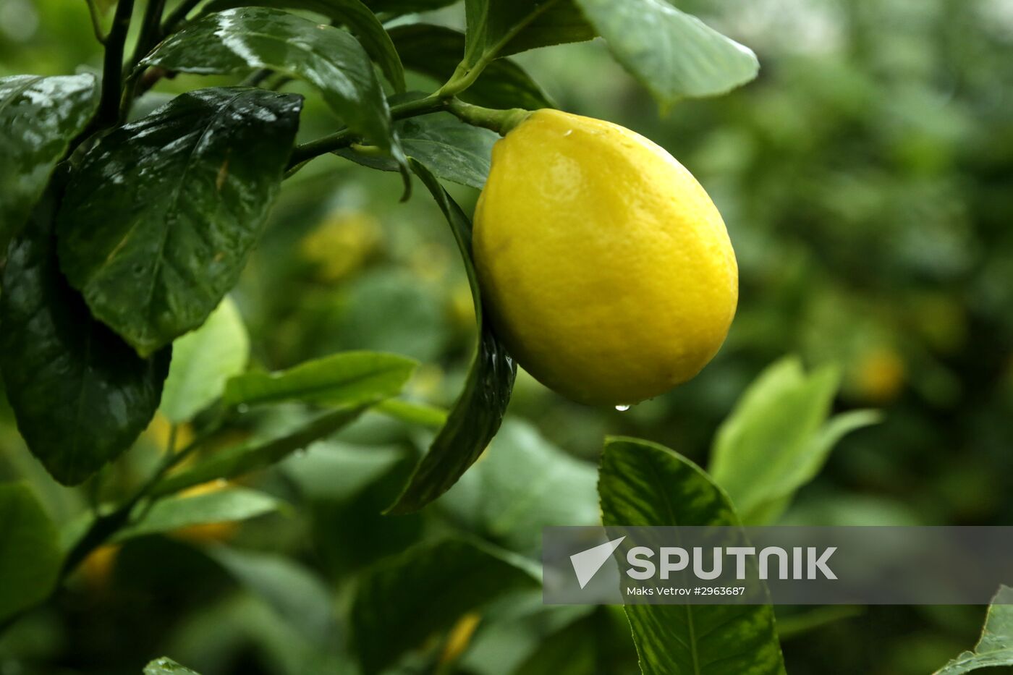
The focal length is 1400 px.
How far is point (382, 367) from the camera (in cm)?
50.8
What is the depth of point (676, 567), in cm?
42.0
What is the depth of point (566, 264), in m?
0.38
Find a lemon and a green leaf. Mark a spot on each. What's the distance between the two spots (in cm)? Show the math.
Lemon: at (602, 260), depth ≈ 38.3 cm
Green leaf: at (476, 391), depth ≈ 38.6 cm
Gap across the image ≈ 5.0 cm
Depth gap = 38.6 - 38.3 = 0.3 cm
Distance = √(gap across the image² + depth gap²) = √(5.0² + 0.3²) = 5.0 cm
